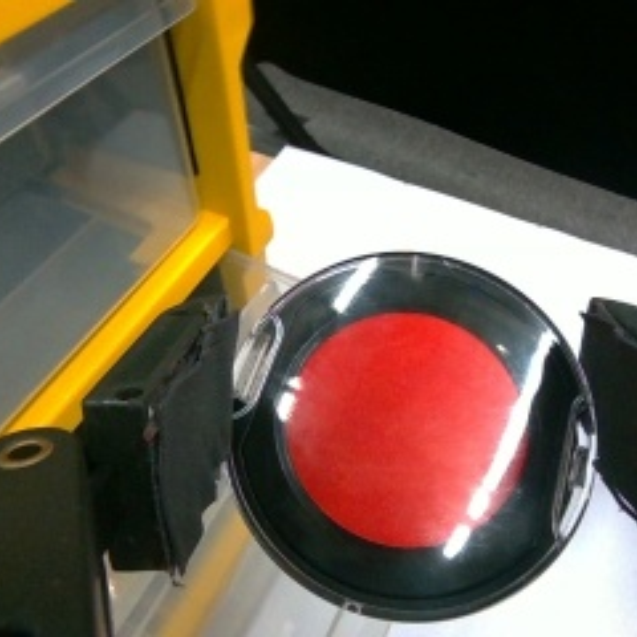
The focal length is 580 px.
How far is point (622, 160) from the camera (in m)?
1.33
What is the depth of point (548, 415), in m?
0.08
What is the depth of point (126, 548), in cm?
7.0
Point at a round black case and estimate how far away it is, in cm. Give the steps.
Location: (410, 436)
Endpoints: (234, 436), (593, 436)
Apparent size = 593 - 234 = 359 px
Real size ≈ 4.9 cm
Depth = focal length · real size / apparent size = 580 · 4.9 / 359 = 7.9 cm
